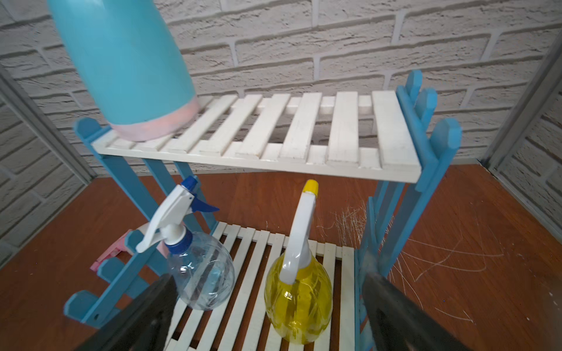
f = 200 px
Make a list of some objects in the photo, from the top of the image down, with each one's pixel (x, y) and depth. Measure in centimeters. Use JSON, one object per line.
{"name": "blue and pink vase", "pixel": [126, 55], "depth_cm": 14.8}
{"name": "blue and white shelf", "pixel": [382, 136], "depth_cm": 13.5}
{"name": "pink plastic object", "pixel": [119, 246], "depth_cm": 43.2}
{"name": "clear spray bottle", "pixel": [202, 270], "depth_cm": 27.0}
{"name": "yellow spray bottle", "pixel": [298, 290], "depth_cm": 22.1}

